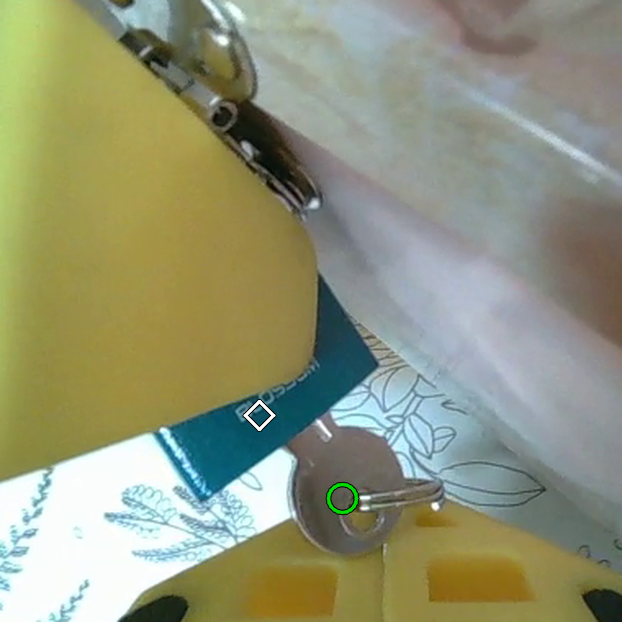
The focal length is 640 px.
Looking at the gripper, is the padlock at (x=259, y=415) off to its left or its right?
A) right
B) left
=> B
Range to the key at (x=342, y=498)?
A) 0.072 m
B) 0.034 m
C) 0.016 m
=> A
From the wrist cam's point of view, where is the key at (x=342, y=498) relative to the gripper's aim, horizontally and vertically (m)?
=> Left: 0.005 m, then up: 0.019 m
